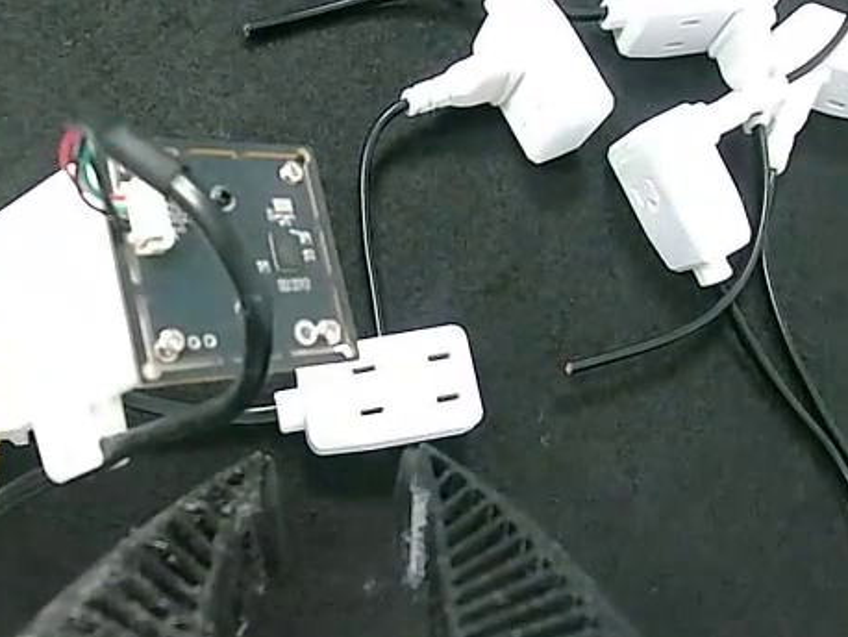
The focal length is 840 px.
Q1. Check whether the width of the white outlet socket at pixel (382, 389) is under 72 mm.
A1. Yes

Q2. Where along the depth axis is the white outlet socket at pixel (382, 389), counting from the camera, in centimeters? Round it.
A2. 24 cm

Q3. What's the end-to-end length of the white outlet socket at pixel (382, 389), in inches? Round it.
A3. 2 in

